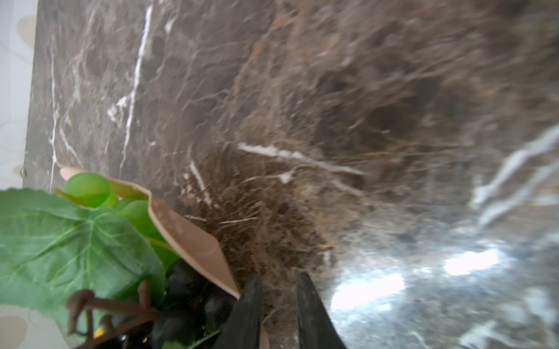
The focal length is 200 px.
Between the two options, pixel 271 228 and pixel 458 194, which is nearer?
pixel 458 194

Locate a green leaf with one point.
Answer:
[76,241]

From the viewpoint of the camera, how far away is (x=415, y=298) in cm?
10.7

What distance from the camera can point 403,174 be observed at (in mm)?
98

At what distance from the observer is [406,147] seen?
95 millimetres

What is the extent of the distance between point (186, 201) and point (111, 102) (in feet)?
0.440

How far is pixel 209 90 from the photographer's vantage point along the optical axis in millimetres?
143

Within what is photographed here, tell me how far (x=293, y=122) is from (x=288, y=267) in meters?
0.096

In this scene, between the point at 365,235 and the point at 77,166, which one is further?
the point at 77,166

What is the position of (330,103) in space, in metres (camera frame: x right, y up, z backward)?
(0.028, 0.036, -0.107)

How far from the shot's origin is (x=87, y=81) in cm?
22.0

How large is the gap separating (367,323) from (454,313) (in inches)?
1.84

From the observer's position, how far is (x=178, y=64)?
0.498 feet

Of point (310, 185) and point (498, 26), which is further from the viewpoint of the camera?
point (310, 185)

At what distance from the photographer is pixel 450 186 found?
90mm

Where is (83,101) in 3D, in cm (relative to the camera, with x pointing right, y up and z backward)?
(-23.6, 8.0, -23.5)

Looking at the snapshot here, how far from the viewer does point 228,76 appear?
133mm

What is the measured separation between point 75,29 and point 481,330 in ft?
1.317
